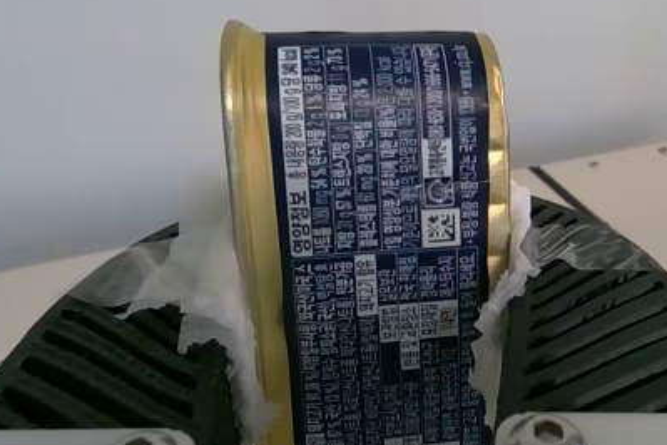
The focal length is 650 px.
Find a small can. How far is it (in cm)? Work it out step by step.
Pixel: (368, 139)
Endpoints: (241, 267), (507, 241)
Apparent size = √((507 - 241)² + (267 - 241)²) = 267 px
Real size ≈ 4.5 cm
Distance from the camera = focal length × real size / apparent size = 650 × 4.5 / 267 = 11.0 cm
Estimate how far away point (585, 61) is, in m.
0.736
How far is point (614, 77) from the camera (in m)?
0.773
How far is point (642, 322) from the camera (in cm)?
9.5
